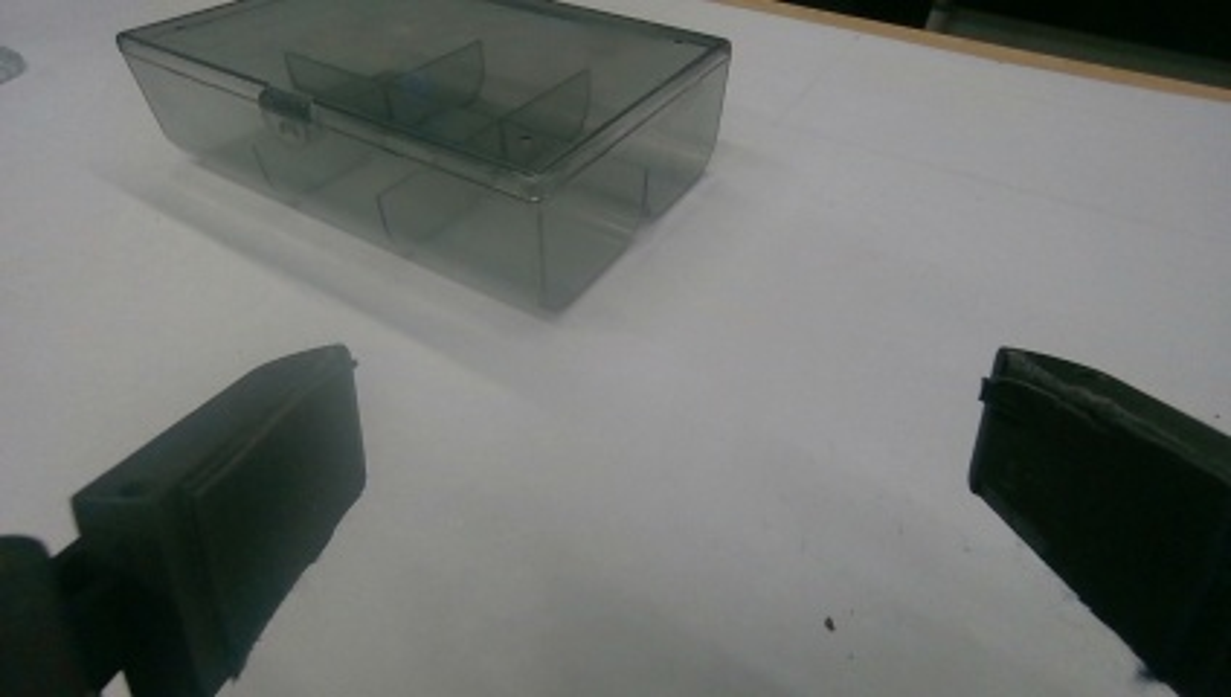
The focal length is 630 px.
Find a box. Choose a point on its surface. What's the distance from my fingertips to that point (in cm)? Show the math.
Where the fingertips would meet: at (664, 385), depth ≈ 11.2 cm
Box: at (468, 181), depth ≈ 16.8 cm
Forward = object depth − fingertip depth = 16.8 − 11.2 = 5.6 cm
Right of the fingertips ≈ -4.7 cm
Down from the fingertips ≈ -5.1 cm
Distance = √(forward² + right² + down²) = √(5.6² + (-4.7)² + (-5.1)²) = 8.9 cm
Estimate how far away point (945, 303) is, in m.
0.203
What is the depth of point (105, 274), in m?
0.201
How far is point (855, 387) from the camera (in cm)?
17.5
